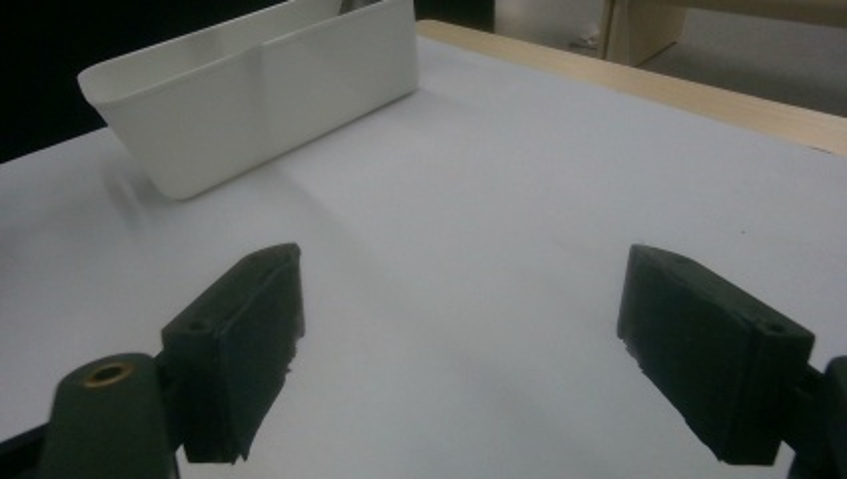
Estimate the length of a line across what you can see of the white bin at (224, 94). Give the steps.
True size ~ 25.8 cm
Edge pixels: (120, 137), (414, 41)
Size in the image = sqrt((414 - 120)**2 + (137 - 41)**2) = 309 px
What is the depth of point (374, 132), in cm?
39.8
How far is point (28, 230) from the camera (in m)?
0.354
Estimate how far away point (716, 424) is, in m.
0.072
